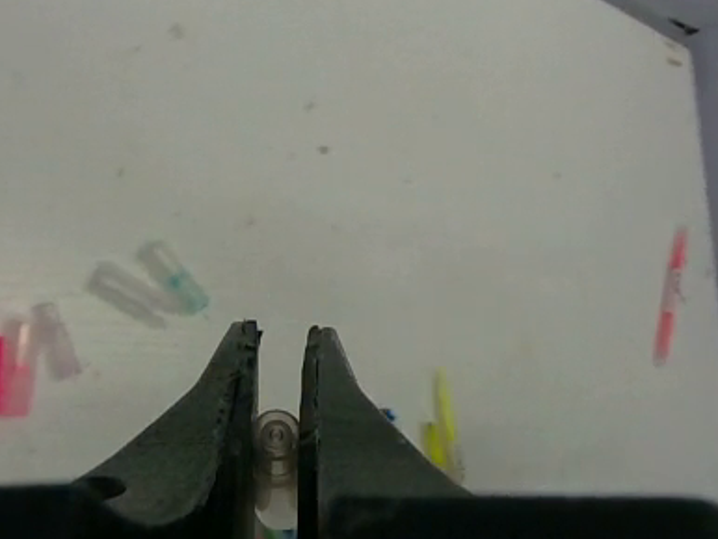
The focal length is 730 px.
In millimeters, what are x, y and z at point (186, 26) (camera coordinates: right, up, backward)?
(-90, 127, -369)

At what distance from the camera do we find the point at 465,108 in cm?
51.9

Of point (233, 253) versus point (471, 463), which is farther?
point (471, 463)

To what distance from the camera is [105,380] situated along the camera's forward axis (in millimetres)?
323

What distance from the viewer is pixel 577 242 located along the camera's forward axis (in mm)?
597

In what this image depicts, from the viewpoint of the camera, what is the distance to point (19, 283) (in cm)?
30.2

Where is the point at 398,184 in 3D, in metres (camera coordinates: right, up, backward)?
(0.025, 0.055, -0.464)

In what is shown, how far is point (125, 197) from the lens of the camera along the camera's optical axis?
1.107 feet

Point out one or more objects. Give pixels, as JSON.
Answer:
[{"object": "pale clear cap", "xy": [276, 443]}]

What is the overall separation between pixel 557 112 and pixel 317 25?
0.256 m

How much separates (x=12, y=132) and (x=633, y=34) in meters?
0.613

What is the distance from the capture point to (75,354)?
1.033 feet

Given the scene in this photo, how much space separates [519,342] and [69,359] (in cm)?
32.4

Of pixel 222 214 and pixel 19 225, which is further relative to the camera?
pixel 222 214

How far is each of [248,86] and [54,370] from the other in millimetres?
180

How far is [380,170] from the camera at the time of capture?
0.453m

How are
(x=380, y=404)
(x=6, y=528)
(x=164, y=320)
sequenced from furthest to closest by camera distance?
1. (x=380, y=404)
2. (x=164, y=320)
3. (x=6, y=528)

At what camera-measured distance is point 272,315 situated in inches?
15.24
